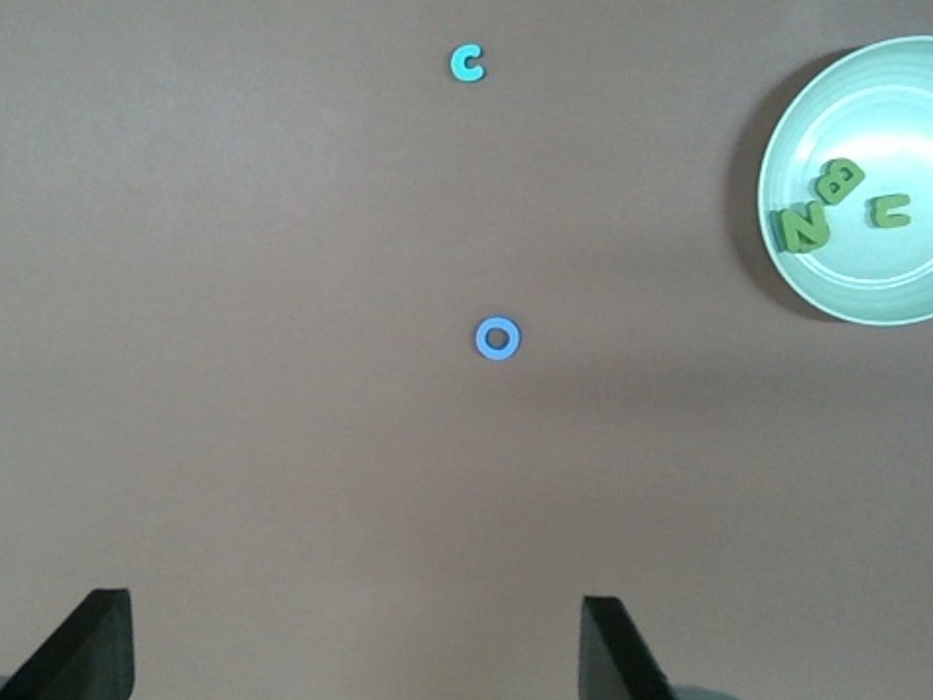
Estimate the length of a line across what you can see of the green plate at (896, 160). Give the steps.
True size ≈ 19.6 cm
Edge pixels: (893, 40), (893, 323)
Size in the image = 323 − 40 = 283 px
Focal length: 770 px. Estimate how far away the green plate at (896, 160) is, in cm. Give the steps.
Distance = focal length × true size / size in the image = 770 × 19.6 / 283 = 53.3 cm
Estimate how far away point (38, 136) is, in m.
0.569
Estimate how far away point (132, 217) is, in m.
0.580
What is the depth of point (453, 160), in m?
0.562
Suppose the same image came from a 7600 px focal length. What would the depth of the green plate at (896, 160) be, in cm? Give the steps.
Distance = focal length × true size / size in the image = 7600 × 19.6 / 283 = 526.4 cm
